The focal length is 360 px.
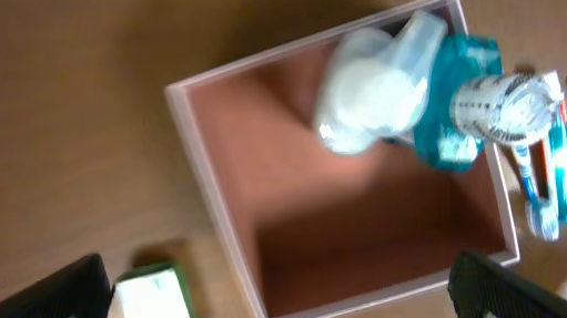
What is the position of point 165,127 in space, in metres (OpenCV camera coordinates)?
(-0.108, -0.029, 0.331)

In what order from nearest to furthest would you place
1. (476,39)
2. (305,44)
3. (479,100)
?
(479,100), (476,39), (305,44)

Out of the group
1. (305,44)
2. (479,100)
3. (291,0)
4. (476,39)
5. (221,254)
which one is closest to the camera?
(479,100)

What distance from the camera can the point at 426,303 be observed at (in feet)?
1.19

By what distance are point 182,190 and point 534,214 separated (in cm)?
32.8

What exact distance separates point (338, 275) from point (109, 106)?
0.26 m

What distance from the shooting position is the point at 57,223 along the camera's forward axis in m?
0.35

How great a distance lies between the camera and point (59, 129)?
0.33 metres

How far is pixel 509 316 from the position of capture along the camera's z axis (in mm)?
73

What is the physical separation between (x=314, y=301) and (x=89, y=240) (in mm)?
227

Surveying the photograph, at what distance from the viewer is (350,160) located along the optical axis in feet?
1.09

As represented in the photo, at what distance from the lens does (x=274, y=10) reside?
1.015 ft

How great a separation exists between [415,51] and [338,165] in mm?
187

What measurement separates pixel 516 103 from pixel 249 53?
0.22 m

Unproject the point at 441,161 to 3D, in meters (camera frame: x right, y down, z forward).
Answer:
(0.087, 0.001, 0.198)

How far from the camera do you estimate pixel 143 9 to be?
0.31 metres

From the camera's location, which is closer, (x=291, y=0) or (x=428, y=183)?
(x=291, y=0)

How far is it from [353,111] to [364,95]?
20 mm

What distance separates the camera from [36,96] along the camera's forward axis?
1.072 ft

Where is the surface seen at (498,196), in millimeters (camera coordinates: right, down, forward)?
(153, 27, 255)

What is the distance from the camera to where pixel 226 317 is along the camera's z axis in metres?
0.37

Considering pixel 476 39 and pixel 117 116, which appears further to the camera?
pixel 117 116

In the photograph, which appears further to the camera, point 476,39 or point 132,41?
point 132,41
